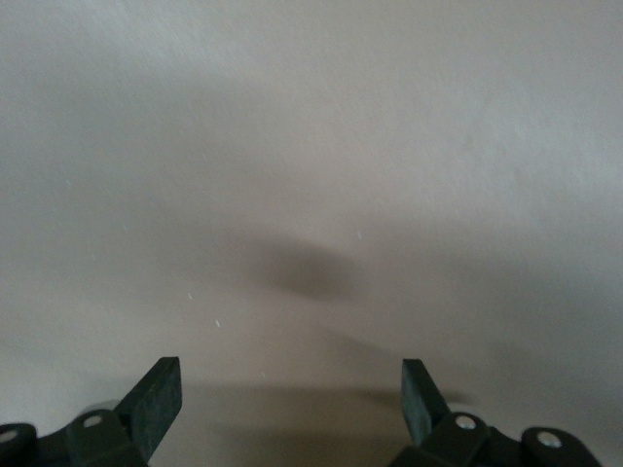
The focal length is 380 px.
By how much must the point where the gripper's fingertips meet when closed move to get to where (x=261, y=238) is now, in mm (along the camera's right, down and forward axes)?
(-22, -62, 66)

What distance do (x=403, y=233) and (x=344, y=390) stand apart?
0.117 meters

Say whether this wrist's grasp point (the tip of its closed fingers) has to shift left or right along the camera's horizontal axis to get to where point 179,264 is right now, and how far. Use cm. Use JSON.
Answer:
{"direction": "left", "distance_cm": 7.5}

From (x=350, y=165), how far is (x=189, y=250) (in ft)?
0.367

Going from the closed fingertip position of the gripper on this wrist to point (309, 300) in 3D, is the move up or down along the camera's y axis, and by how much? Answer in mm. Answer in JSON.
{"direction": "up", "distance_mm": 23}

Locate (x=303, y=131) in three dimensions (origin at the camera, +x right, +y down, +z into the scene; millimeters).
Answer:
(-6, -60, 212)

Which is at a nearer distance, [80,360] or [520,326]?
[520,326]

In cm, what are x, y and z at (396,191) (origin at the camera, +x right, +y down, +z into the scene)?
(4.7, -2.7, 21.8)

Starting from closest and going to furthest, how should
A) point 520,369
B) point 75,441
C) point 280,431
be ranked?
point 75,441, point 520,369, point 280,431

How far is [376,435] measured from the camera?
26.7cm

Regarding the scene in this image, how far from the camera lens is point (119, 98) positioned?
0.696 ft

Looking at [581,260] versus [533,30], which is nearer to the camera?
[533,30]

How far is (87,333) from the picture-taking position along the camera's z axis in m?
0.254

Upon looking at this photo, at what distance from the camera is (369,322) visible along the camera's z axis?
24.2 cm

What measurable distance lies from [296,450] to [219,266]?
150 mm

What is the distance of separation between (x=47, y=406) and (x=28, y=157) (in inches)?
7.06

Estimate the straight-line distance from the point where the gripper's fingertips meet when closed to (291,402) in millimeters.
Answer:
111

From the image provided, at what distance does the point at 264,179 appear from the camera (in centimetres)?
22.0

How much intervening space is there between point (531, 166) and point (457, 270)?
73 millimetres

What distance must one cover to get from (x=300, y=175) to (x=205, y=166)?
5.5 centimetres

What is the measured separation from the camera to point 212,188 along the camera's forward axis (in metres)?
0.223

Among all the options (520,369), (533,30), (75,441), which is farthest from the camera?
(520,369)

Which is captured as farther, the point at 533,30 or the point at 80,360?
the point at 80,360

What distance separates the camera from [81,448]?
93 mm

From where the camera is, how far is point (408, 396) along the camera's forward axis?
140mm

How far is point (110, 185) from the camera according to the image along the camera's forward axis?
0.226 m

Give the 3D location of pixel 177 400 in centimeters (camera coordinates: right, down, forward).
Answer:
(-5.5, 6.5, 15.0)
